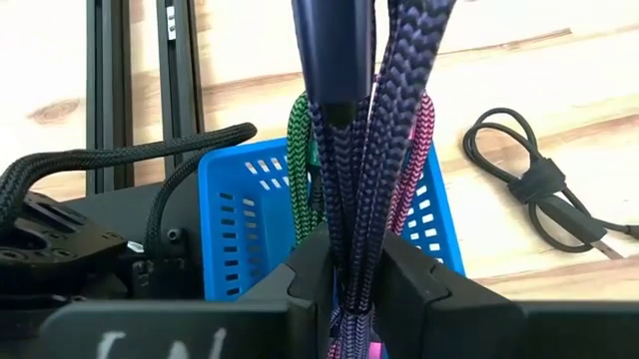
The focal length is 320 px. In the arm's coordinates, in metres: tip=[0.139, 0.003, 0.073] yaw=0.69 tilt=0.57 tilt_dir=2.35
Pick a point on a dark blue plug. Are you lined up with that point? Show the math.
Dark blue plug: pixel (329, 60)
Where the gripper would land: (351, 238)
Error right in the picture ≈ -0.005 m
Error up in the picture ≈ 0.027 m
Picture right, in the arm's axes = (cos(yaw), sin(yaw)) = (cos(0.69), sin(0.69)) = (0.771, 0.637)
Picture up, in the arm's axes = (-sin(yaw), cos(yaw)) = (-0.637, 0.771)
Move = error right × picture right + error up × picture up = -0.005 × (0.771, 0.637) + 0.027 × (-0.637, 0.771) = (-0.021, 0.018) m
Target = tip + move = (0.139, 0.003) + (-0.021, 0.018) = (0.118, 0.021) m
Distance to move = √((-0.021)² + 0.018²) = 0.028 m
Lined up (within 0.02 m)? 0.028 ≥ 0.02, so no
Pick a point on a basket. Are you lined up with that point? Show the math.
Basket: pixel (241, 219)
Where the gripper would land: (351, 238)
Error right in the picture ≈ -0.064 m
Error up in the picture ≈ 0.015 m
Picture right, in the arm's axes = (cos(yaw), sin(yaw)) = (cos(0.69), sin(0.69)) = (0.771, 0.637)
Picture up, in the arm's axes = (-sin(yaw), cos(yaw)) = (-0.637, 0.771)
Move = error right × picture right + error up × picture up = -0.064 × (0.771, 0.637) + 0.015 × (-0.637, 0.771) = (-0.059, -0.029) m
Target = tip + move = (0.139, 0.003) + (-0.059, -0.029) = (0.080, -0.026) m
Distance to move = √((-0.059)² + (-0.029)²) = 0.066 m
Lined up (within 0.02 m)? 0.066 ≥ 0.02, so no
